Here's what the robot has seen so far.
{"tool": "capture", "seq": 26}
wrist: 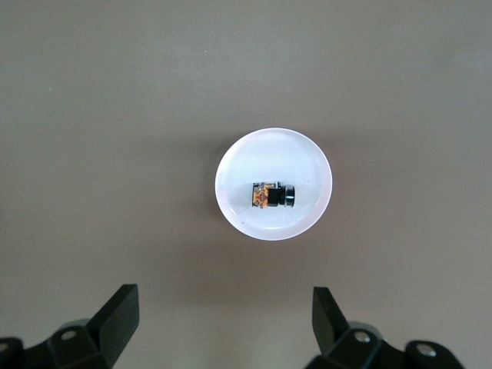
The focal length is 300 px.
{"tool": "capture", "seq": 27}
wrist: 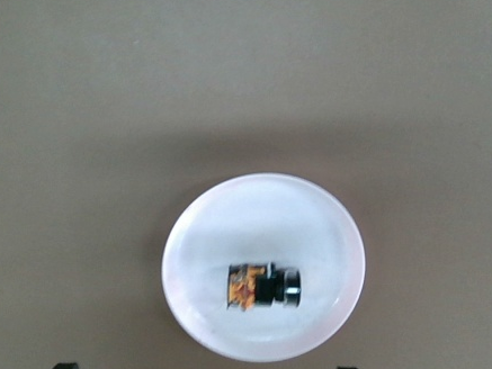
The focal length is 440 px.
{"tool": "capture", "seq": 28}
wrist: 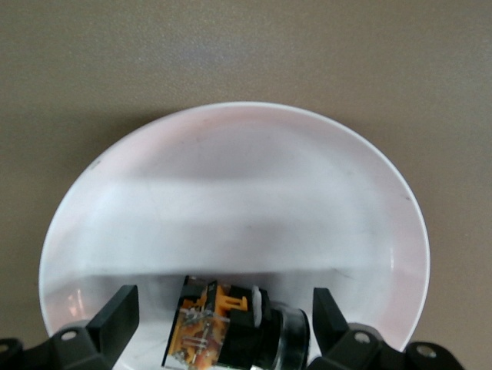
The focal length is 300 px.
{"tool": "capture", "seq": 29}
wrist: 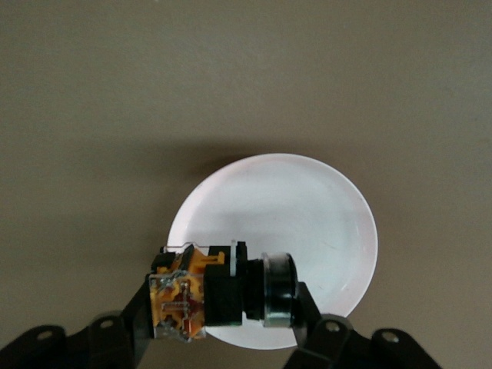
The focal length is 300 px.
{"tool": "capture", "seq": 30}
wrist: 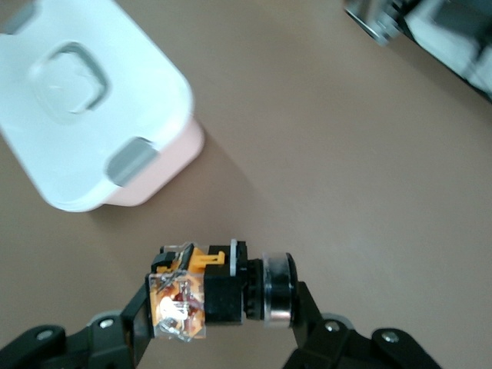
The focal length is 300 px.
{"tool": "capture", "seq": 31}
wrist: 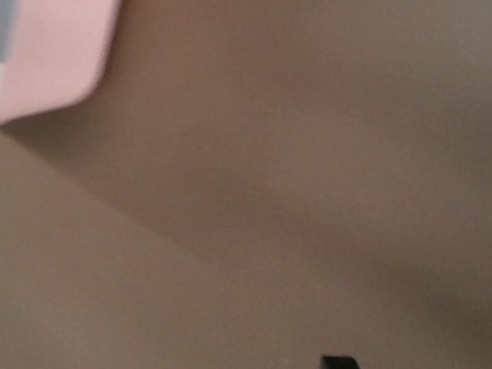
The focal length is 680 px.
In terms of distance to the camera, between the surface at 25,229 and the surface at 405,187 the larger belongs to the surface at 25,229.
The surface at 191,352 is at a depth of 21 inches.
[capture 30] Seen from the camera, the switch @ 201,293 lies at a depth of 5 inches.
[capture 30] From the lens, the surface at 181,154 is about 18 inches away.
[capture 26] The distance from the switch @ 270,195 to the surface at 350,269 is 8 inches.
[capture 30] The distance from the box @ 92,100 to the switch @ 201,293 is 14 inches.
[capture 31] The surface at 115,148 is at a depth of 21 inches.
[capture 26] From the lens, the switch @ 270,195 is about 18 inches away.
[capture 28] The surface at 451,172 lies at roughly 6 inches from the camera.
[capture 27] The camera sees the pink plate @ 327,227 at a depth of 16 inches.
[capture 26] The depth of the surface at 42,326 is 22 inches.
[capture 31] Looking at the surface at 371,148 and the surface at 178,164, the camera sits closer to the surface at 371,148.
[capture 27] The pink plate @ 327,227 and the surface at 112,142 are 8 inches apart.
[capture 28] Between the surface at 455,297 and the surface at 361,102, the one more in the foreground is the surface at 361,102.
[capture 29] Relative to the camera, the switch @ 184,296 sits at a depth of 5 inches.
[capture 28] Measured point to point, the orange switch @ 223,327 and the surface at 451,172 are 6 inches apart.
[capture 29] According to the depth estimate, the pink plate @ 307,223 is 11 inches from the camera.
